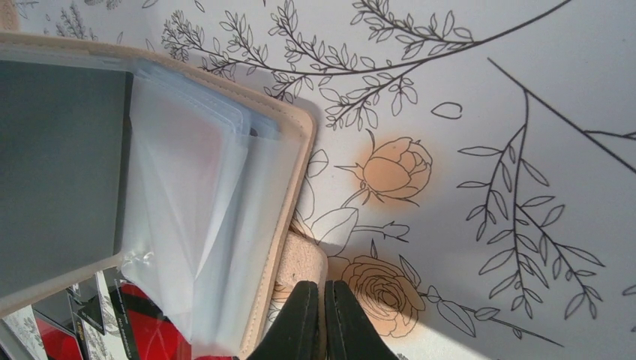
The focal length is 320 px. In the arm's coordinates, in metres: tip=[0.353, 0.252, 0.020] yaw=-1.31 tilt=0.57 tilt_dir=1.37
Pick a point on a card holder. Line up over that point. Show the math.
Card holder: pixel (221, 140)
Spot straight below the gripper: (341, 282)
Offset right in the image ≈ -0.033 m
Offset up in the image ≈ 0.045 m
Image right, in the arm's axes = (cos(yaw), sin(yaw)) = (cos(-1.31), sin(-1.31)) = (0.258, -0.966)
Image up, in the arm's axes = (-sin(yaw), cos(yaw)) = (0.966, 0.258)
Move = offset right * image right + offset up * image up = -0.033 * (0.258, -0.966) + 0.045 * (0.966, 0.258) = (0.035, 0.043) m
New position = tip + move = (0.353, 0.252) + (0.035, 0.043) = (0.388, 0.295) m
Distance to move = sqrt(0.035^2 + 0.043^2) = 0.055 m
Lined up to begin with (within 0.02 m)? 0.055 >= 0.02, so no
